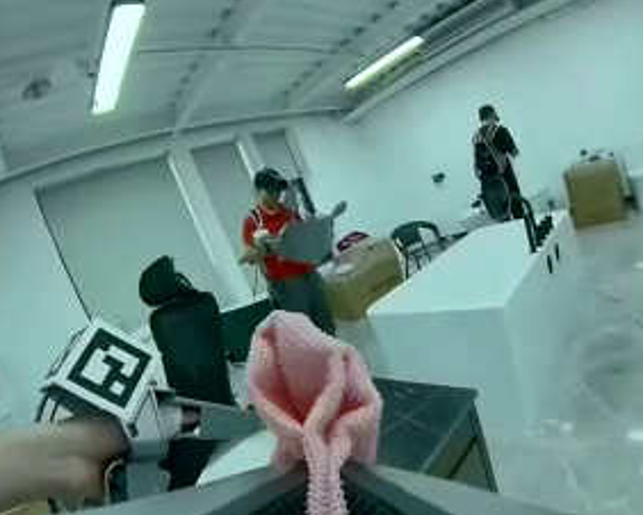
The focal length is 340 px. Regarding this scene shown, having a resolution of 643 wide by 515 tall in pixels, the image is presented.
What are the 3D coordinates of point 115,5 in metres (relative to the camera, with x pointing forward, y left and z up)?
(1.492, 1.095, 1.370)

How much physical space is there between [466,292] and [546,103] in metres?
3.730

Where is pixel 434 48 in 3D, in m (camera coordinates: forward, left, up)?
(4.127, -1.465, 2.789)

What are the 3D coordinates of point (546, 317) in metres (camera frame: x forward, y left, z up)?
(1.408, -1.045, -0.264)

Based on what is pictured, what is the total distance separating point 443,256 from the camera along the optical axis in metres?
2.171

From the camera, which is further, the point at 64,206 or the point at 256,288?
the point at 256,288

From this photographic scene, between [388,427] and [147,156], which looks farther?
[147,156]

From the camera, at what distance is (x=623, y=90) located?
295.3 cm

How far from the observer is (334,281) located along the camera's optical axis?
11.424 feet

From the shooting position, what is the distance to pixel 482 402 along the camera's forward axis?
133.7cm

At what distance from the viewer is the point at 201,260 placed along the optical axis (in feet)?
12.670

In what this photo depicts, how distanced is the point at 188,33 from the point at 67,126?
1478 mm

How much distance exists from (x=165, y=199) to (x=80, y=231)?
0.981m

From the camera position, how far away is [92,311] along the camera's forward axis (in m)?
3.014

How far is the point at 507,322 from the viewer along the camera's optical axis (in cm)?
114.0

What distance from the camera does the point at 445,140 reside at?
15.793 feet

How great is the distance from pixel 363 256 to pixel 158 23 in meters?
2.764

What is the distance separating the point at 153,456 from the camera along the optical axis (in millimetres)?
230

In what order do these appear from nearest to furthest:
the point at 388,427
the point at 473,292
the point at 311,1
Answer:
the point at 388,427, the point at 473,292, the point at 311,1

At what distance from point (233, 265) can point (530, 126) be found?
4104mm

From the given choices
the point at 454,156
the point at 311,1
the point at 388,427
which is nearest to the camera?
the point at 388,427

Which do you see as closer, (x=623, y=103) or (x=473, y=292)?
(x=473, y=292)

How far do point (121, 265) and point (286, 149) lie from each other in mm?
2752
